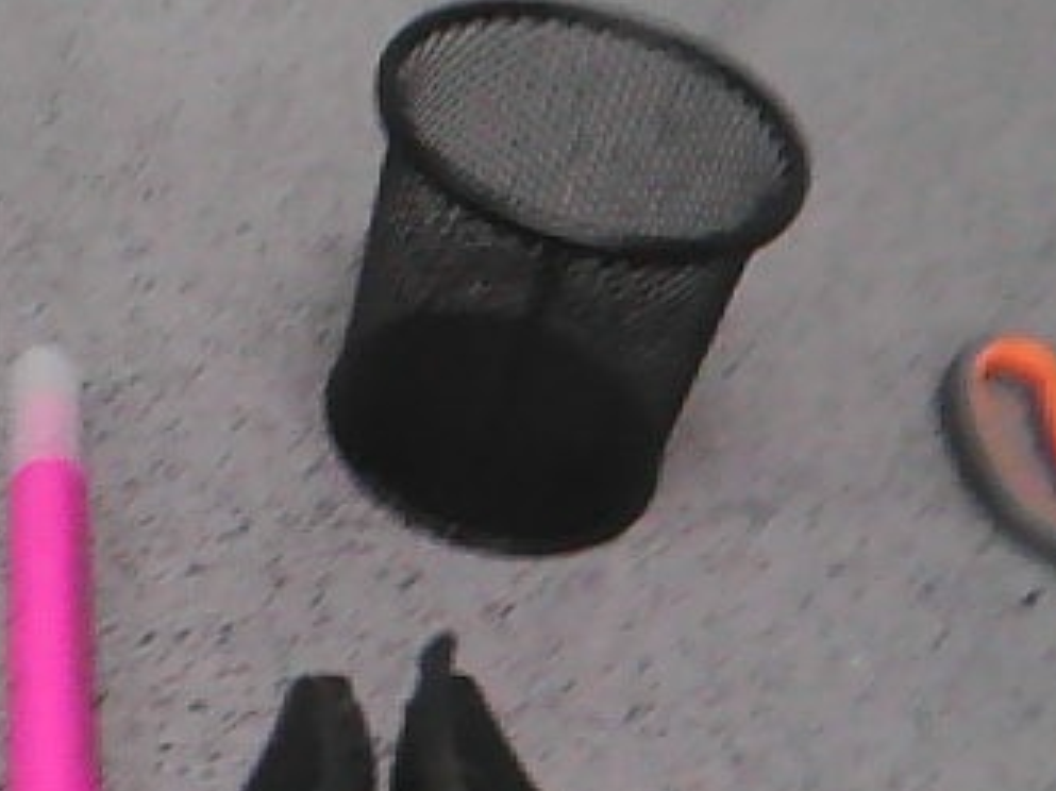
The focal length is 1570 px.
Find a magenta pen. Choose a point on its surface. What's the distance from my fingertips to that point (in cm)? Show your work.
Where the fingertips would meet: at (386, 788), depth ≈ 11.6 cm
Magenta pen: at (49, 649), depth ≈ 29.6 cm
Forward = object depth - fingertip depth = 29.6 - 11.6 = 18.0 cm
Right of the fingertips ≈ -6.4 cm
Down from the fingertips ≈ 2.5 cm
Total distance = √(forward² + right² + down²) = √(18.0² + (-6.4)² + 2.5²) = 19.3 cm
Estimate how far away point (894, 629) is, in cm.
35.7
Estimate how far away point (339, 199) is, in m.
0.43
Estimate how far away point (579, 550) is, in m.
0.35
